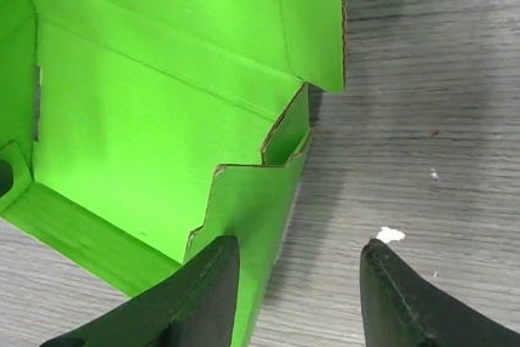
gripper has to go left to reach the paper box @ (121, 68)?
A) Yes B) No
A
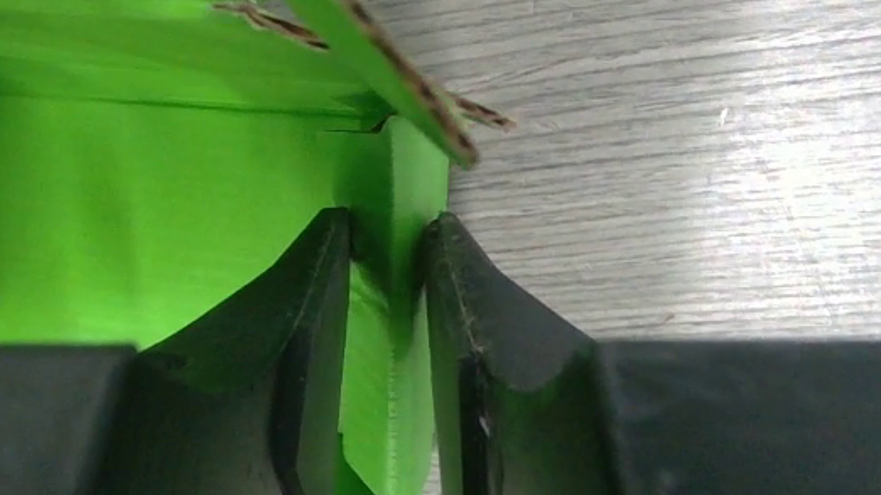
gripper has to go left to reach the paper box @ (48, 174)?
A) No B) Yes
B
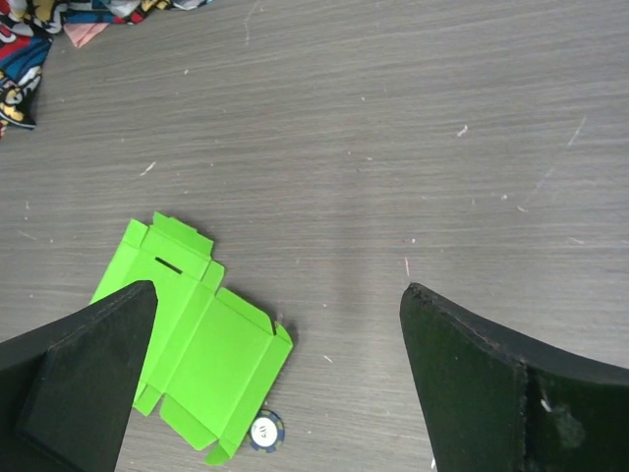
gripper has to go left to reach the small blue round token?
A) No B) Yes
B
